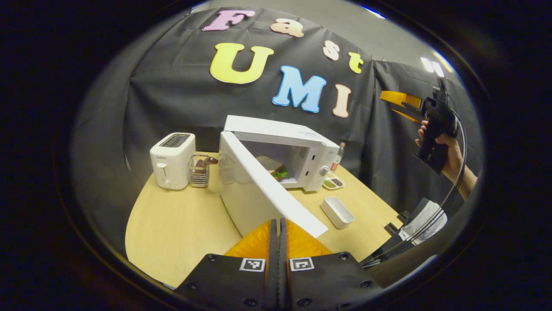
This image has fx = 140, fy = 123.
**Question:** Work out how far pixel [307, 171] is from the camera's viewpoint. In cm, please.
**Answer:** Its depth is about 60.5 cm.

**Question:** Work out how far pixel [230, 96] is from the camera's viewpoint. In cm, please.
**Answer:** Its depth is about 66.4 cm.

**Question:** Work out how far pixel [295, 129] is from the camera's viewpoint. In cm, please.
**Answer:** Its depth is about 61.5 cm.

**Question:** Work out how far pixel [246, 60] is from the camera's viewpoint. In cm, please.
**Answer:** Its depth is about 59.4 cm.

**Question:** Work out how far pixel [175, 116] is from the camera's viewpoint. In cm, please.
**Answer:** Its depth is about 57.6 cm.

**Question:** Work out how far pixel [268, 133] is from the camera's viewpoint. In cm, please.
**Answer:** Its depth is about 45.7 cm.

